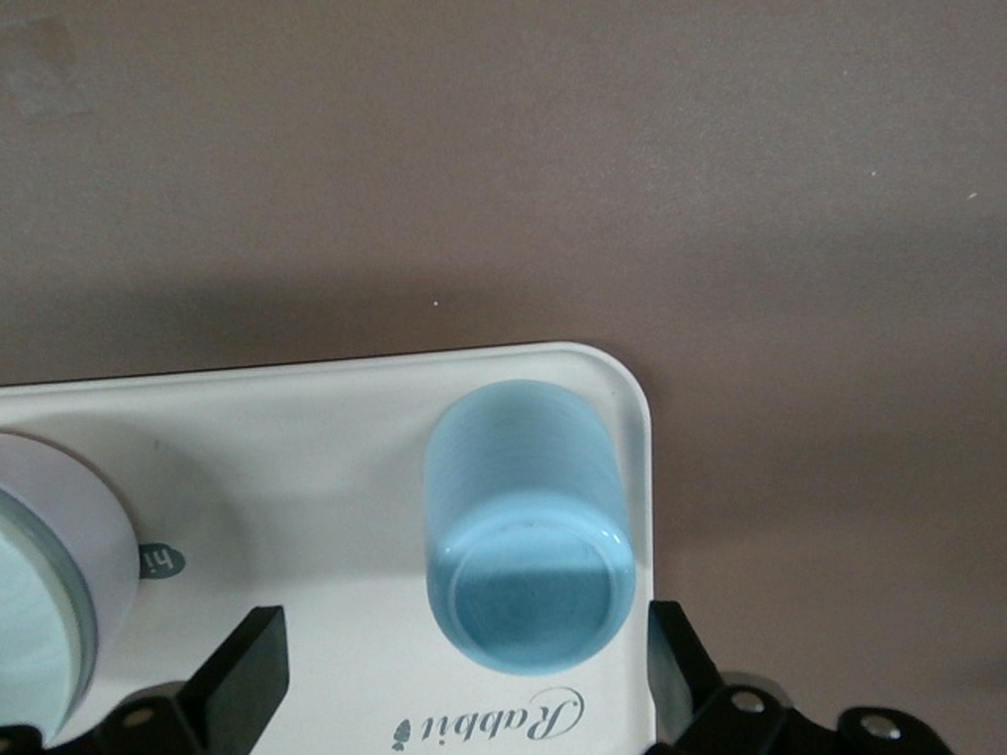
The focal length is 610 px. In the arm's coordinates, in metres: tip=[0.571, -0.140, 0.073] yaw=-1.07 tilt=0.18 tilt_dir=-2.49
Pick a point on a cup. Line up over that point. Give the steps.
Cup: at (529, 546)
Going straight down, the gripper lands at: (470, 614)
Error right in the picture: about 0.016 m
Error up in the picture: about 0.023 m
Picture right, in the arm's axes = (cos(yaw), sin(yaw)) = (cos(-1.07), sin(-1.07)) = (0.480, -0.877)
Picture up, in the arm's axes = (-sin(yaw), cos(yaw)) = (0.877, 0.480)
Move = error right * picture right + error up * picture up = 0.016 * (0.480, -0.877) + 0.023 * (0.877, 0.480) = (0.028, -0.003) m
Goal = tip + move = (0.571, -0.140) + (0.028, -0.003) = (0.599, -0.143) m
Distance to move = sqrt(0.028^2 + (-0.003)^2) = 0.028 m
Lined up before moving (within 0.02 m)? 0.028 >= 0.02, so no
